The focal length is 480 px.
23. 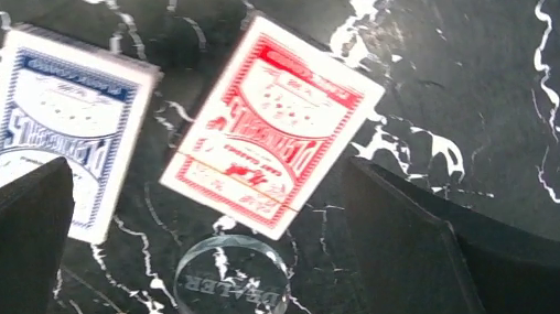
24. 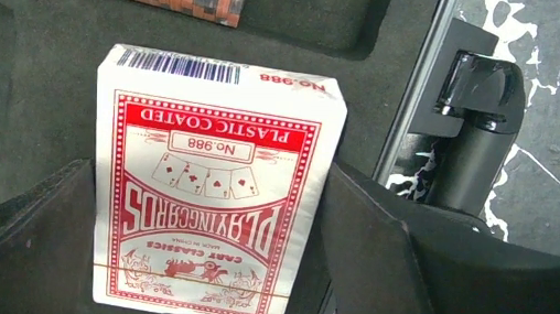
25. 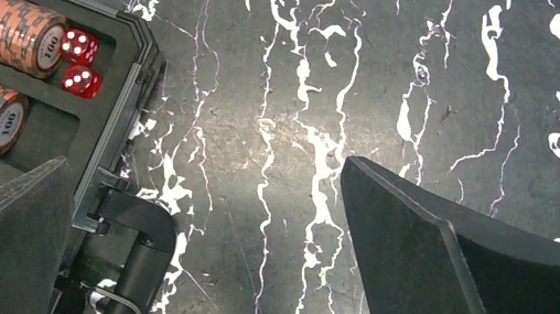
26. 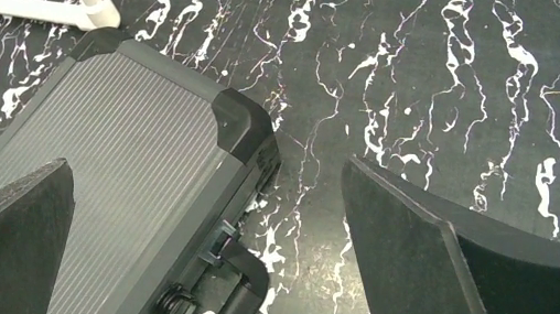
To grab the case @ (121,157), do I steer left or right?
Left
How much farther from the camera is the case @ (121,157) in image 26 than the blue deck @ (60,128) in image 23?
173 mm
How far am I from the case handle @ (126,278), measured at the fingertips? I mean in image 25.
Approx. 170 mm
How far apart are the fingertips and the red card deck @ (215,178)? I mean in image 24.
Approx. 16 mm
